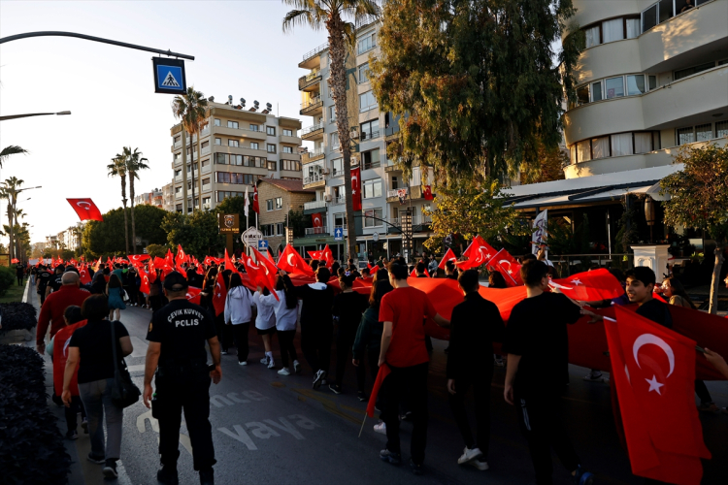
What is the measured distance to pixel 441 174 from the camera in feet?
86.6

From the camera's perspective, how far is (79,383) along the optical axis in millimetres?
5164

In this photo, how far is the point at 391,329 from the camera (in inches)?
204

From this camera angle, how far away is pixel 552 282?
7070 millimetres

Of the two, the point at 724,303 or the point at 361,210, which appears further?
the point at 361,210

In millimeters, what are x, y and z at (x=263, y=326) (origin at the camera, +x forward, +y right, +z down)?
(9852, -1871, 1564)

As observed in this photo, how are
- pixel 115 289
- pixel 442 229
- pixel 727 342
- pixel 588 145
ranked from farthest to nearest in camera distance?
1. pixel 588 145
2. pixel 442 229
3. pixel 115 289
4. pixel 727 342

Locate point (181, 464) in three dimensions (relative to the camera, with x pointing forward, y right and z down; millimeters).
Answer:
(5480, -1896, 2298)

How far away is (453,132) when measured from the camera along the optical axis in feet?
81.7

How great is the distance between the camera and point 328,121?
168ft

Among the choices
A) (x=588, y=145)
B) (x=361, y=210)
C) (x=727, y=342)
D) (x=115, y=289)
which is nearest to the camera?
(x=727, y=342)

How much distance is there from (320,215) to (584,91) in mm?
31321

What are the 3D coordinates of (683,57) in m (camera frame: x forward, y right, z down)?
(22.22, 13.43, -7.77)

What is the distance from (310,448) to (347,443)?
16.8 inches

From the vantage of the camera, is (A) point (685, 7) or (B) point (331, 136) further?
(B) point (331, 136)

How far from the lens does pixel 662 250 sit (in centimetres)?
1620

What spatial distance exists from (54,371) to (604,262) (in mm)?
19061

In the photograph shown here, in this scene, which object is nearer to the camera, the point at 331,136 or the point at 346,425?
the point at 346,425

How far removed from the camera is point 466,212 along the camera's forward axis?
67.9 ft

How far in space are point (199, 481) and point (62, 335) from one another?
94.4 inches

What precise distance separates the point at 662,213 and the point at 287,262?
55.6 feet

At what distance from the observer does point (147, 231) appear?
253 feet

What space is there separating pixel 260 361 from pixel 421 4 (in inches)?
772
